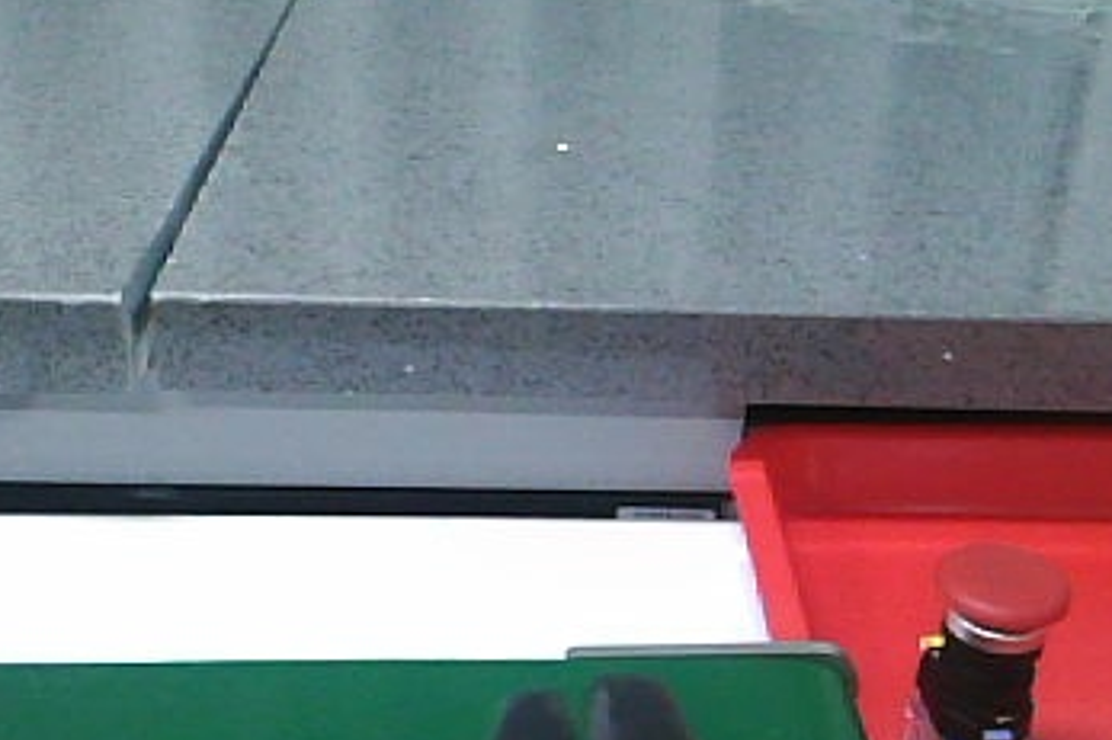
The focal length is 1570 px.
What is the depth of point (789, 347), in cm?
57.3
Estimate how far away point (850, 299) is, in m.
0.578
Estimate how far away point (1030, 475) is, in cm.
61.2
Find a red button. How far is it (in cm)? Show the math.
Location: (1007, 591)
Edge pixels: (937, 571), (1067, 604)
Size in the image = √((1067 − 937)² + (604 − 571)²) = 134 px
Actual size ≈ 3.7 cm
Distance from the camera = focal length × actual size / size in the image = 1570 × 3.7 / 134 = 43.4 cm
